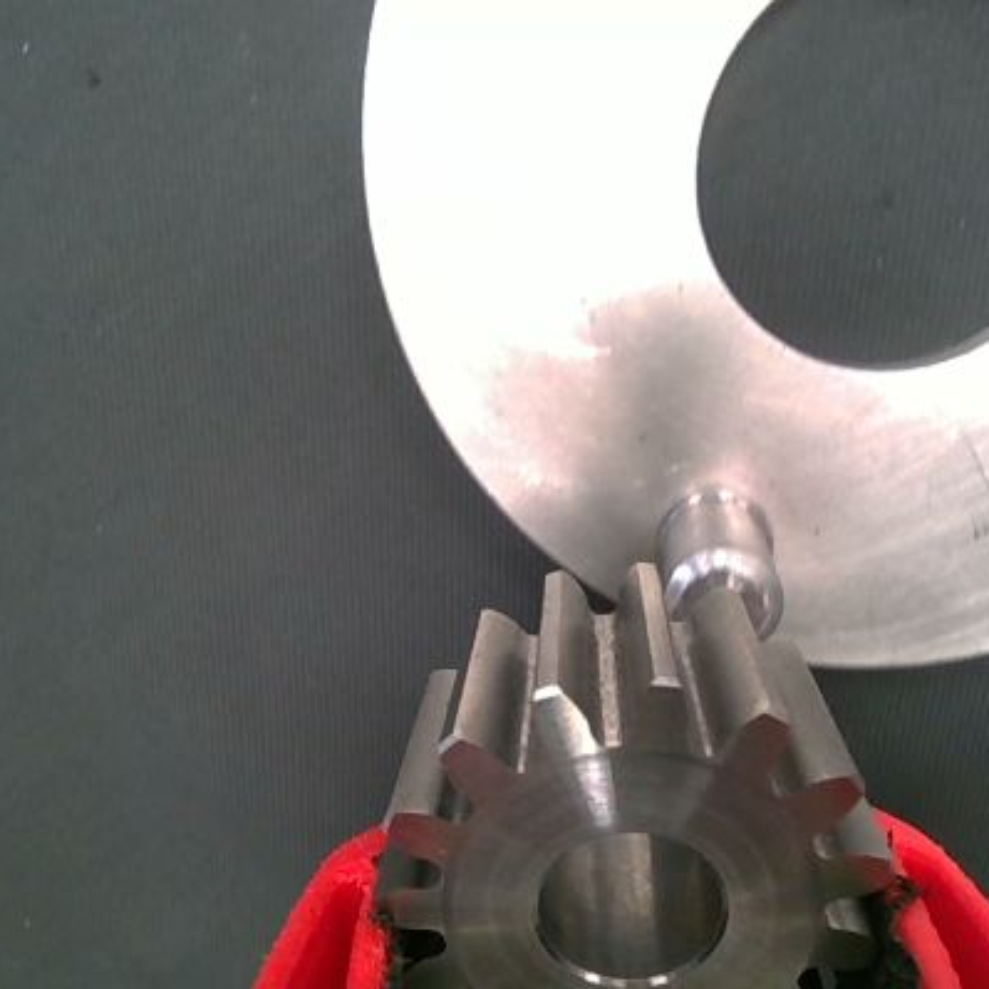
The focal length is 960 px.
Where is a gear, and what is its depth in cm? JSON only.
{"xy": [635, 829], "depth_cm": 7.4}
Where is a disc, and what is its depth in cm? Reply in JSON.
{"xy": [970, 501], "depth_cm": 13.2}
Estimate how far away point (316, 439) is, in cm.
14.6
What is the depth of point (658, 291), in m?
0.13
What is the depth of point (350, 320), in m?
0.14
